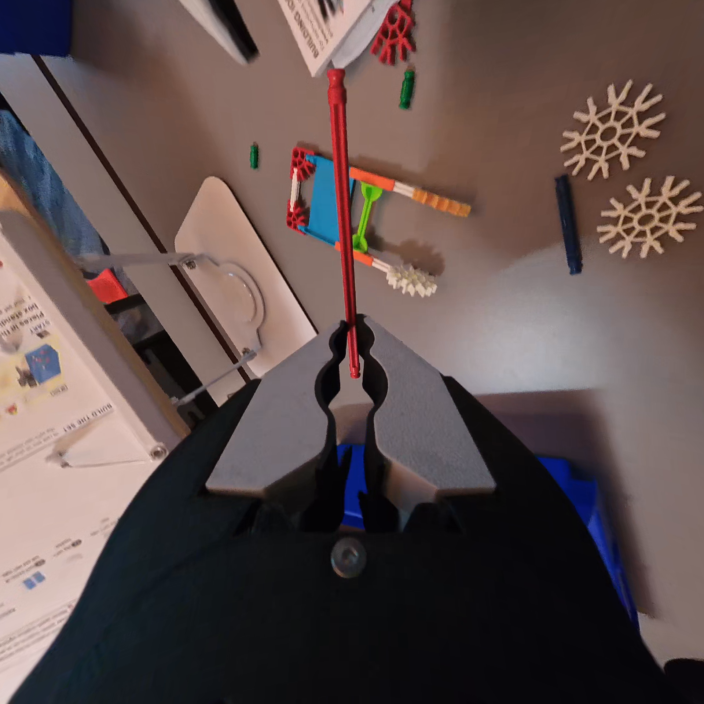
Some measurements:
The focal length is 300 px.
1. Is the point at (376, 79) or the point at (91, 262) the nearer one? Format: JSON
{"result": "point at (376, 79)"}
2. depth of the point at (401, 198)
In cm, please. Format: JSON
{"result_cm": 21.6}
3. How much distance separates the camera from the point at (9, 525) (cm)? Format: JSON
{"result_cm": 24.7}
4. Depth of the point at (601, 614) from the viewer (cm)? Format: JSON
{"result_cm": 4.6}
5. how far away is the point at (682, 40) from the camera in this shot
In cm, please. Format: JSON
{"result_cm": 12.4}
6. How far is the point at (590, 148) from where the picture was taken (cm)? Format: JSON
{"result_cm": 15.2}
